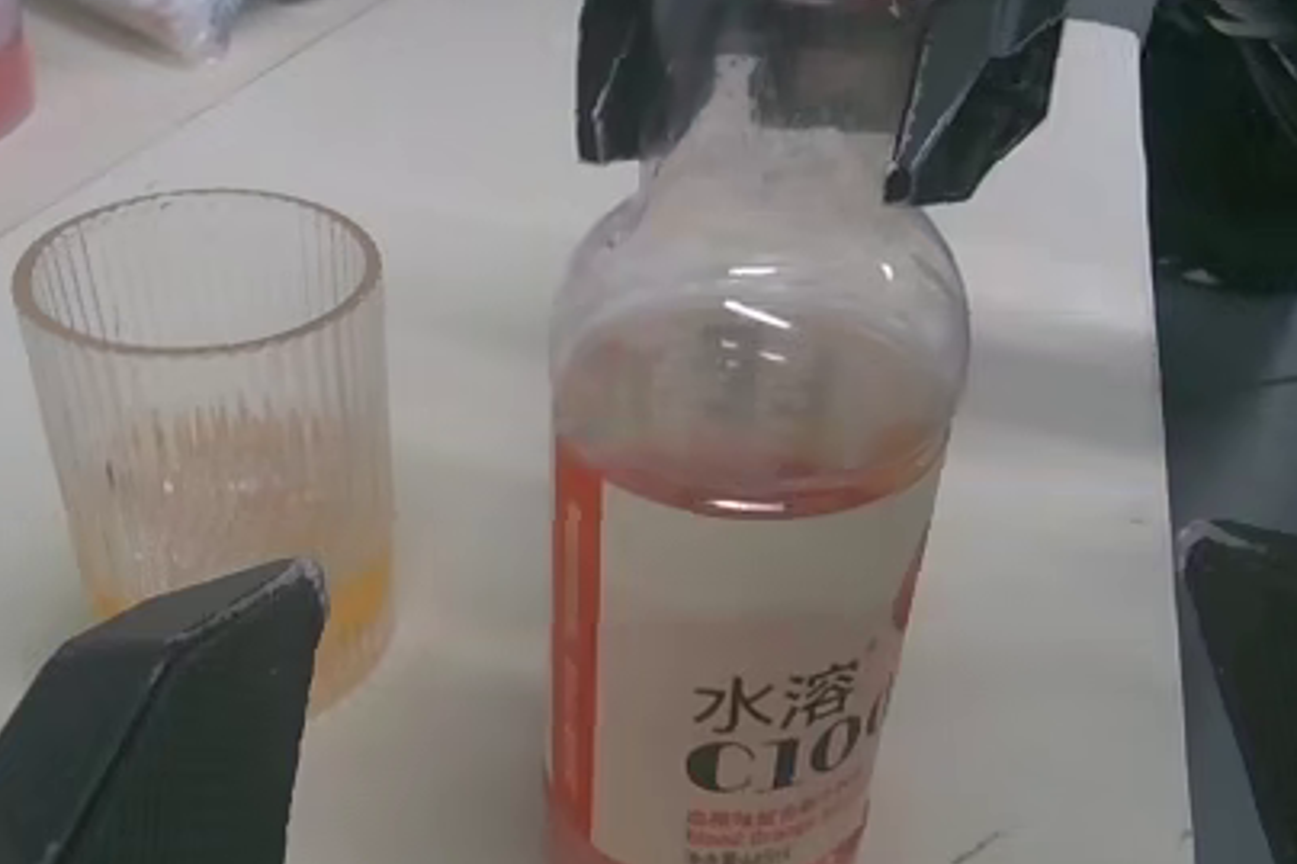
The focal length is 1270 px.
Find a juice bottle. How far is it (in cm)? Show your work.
Pixel: (756, 322)
Endpoints: (553, 339), (963, 354)
Apparent size = √((963 − 553)² + (354 − 339)²) = 410 px
True size ≈ 5.9 cm
Distance from the camera = focal length × true size ÷ apparent size = 1270 × 5.9 ÷ 410 = 18.3 cm
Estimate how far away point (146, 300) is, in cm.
27.0
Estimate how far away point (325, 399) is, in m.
0.24
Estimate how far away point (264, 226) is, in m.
0.28
